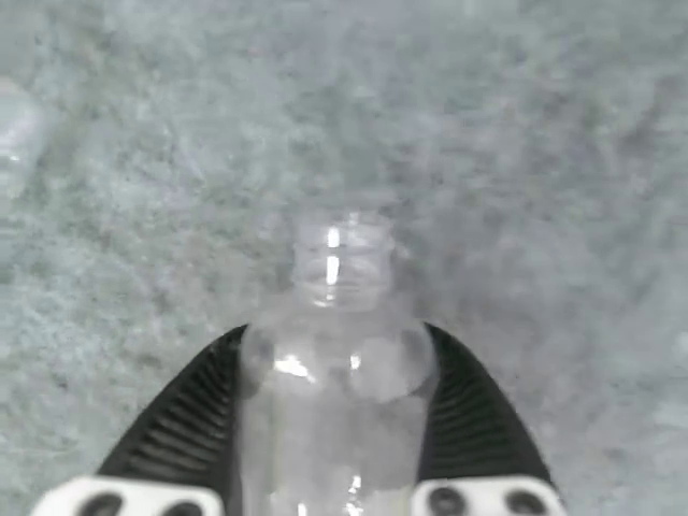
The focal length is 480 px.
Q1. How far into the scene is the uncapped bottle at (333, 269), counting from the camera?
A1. Somewhere near 0.120 m.

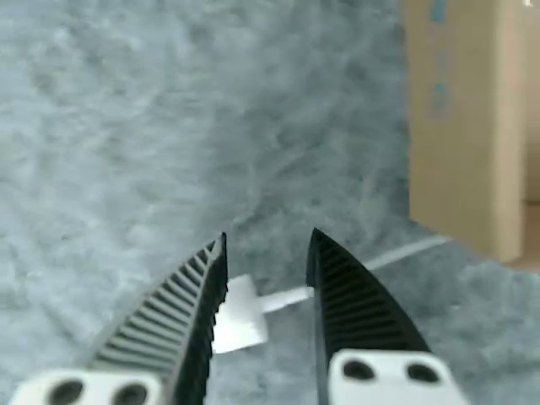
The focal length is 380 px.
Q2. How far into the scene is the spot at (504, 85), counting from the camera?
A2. Somewhere near 0.072 m.

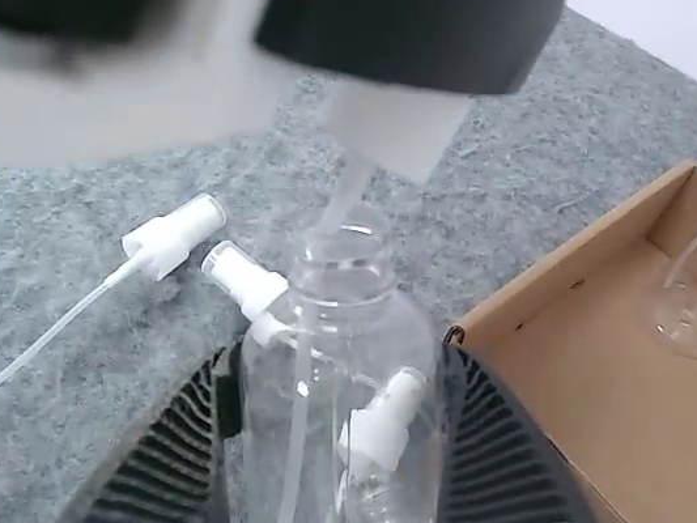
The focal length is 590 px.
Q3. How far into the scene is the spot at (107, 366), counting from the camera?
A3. Somewhere near 0.231 m.

